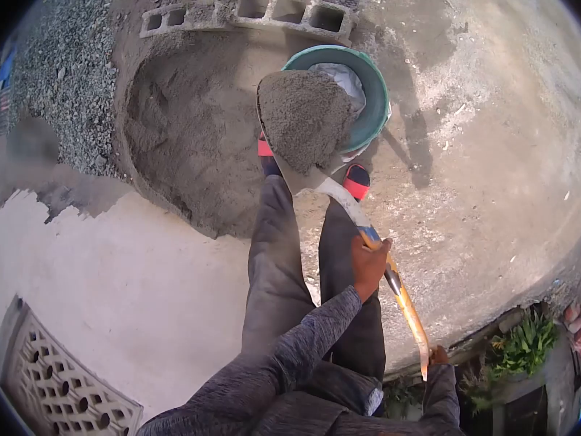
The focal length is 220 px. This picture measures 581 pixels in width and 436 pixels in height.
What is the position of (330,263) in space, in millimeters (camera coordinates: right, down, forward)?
(134, 154, 734)

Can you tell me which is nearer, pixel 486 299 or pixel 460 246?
pixel 460 246

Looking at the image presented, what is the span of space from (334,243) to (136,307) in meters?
0.851

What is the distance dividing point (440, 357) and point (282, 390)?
2.004 feet

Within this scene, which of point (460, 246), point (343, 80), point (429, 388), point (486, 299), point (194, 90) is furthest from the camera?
point (486, 299)

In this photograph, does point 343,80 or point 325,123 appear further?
point 343,80

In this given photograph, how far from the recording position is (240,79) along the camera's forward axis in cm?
76.0

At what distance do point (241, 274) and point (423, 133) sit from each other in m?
1.034

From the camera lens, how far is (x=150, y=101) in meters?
0.756

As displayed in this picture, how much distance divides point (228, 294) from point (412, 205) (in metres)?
0.972

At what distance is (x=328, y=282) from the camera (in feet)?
2.364

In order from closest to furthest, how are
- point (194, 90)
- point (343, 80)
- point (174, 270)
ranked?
point (343, 80), point (194, 90), point (174, 270)

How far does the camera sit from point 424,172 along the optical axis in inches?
33.82

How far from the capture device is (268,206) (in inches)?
31.44

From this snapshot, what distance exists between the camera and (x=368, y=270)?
0.413 meters

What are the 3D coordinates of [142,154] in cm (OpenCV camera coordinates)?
(-75.3, -32.4, 92.2)

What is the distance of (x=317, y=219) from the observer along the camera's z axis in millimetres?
1156

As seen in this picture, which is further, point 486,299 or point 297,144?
point 486,299

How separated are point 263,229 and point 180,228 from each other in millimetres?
634

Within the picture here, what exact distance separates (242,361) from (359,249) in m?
0.321

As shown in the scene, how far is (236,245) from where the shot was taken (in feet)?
3.859

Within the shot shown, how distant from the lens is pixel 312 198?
1090 millimetres

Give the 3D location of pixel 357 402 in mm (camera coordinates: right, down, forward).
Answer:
(152, 430, 370)
